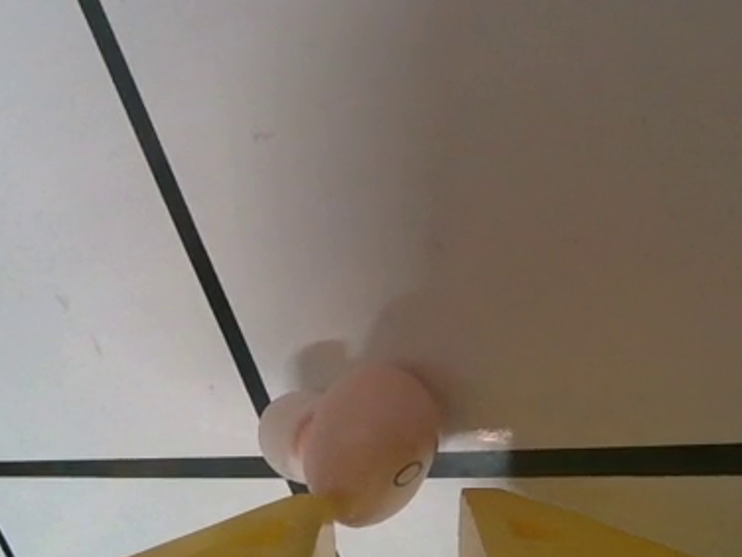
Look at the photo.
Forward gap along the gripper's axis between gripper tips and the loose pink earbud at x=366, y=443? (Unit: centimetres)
0.5
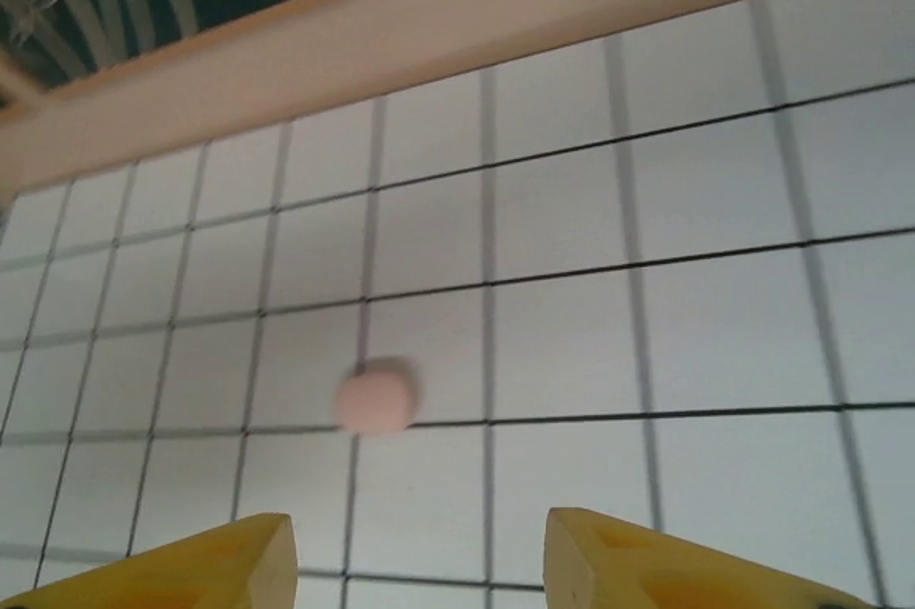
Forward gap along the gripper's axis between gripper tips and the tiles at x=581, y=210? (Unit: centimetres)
36.1
